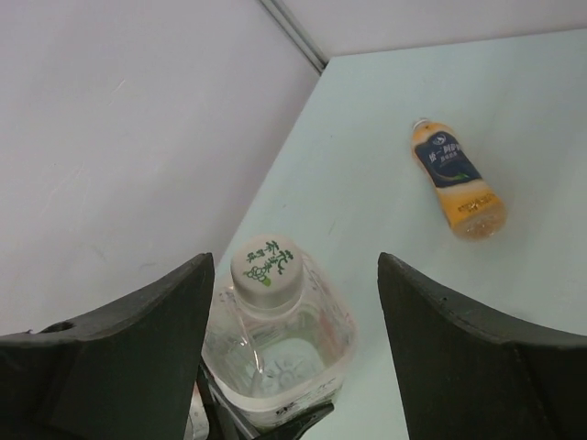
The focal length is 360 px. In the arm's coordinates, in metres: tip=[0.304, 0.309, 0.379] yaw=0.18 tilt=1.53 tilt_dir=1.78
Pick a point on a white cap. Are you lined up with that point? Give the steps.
White cap: at (266, 266)
Spot straight below the gripper: (300, 266)
Gap right in the image ≈ -0.012 m
Gap up in the image ≈ 0.000 m
Image right, in the arm's axes = (cos(yaw), sin(yaw)) = (cos(0.18), sin(0.18)) = (0.984, 0.179)
Image up, in the arm's axes = (-sin(yaw), cos(yaw)) = (-0.179, 0.984)
Move = gap right × image right + gap up × image up = -0.012 × (0.984, 0.179) + 0.000 × (-0.179, 0.984) = (-0.012, -0.002) m
Goal = tip + move = (0.304, 0.309) + (-0.012, -0.002) = (0.292, 0.307) m
Distance to move = √((-0.012)² + (-0.002)²) = 0.012 m
Lined up (within 0.02 m)? 0.012 < 0.02, so yes
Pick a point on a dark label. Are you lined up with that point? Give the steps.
Dark label: at (441, 155)
Spot straight below the gripper: (300, 266)
Gap right in the image ≈ 0.025 m
Gap up in the image ≈ 0.283 m
Image right, in the arm's axes = (cos(yaw), sin(yaw)) = (cos(0.18), sin(0.18)) = (0.984, 0.179)
Image up, in the arm's axes = (-sin(yaw), cos(yaw)) = (-0.179, 0.984)
Move = gap right × image right + gap up × image up = 0.025 × (0.984, 0.179) + 0.283 × (-0.179, 0.984) = (-0.026, 0.283) m
Goal = tip + move = (0.304, 0.309) + (-0.026, 0.283) = (0.278, 0.592) m
Distance to move = √((-0.026)² + 0.283²) = 0.284 m
Lined up (within 0.02 m)? 0.284 ≥ 0.02, so no
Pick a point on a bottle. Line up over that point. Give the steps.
Bottle: at (475, 213)
Spot straight below the gripper: (300, 266)
Gap right in the image ≈ 0.039 m
Gap up in the image ≈ 0.180 m
Image right, in the arm's axes = (cos(yaw), sin(yaw)) = (cos(0.18), sin(0.18)) = (0.984, 0.179)
Image up, in the arm's axes = (-sin(yaw), cos(yaw)) = (-0.179, 0.984)
Move = gap right × image right + gap up × image up = 0.039 × (0.984, 0.179) + 0.180 × (-0.179, 0.984) = (0.006, 0.184) m
Goal = tip + move = (0.304, 0.309) + (0.006, 0.184) = (0.310, 0.493) m
Distance to move = √(0.006² + 0.184²) = 0.184 m
Lined up already (within 0.02 m)? 0.184 ≥ 0.02, so no
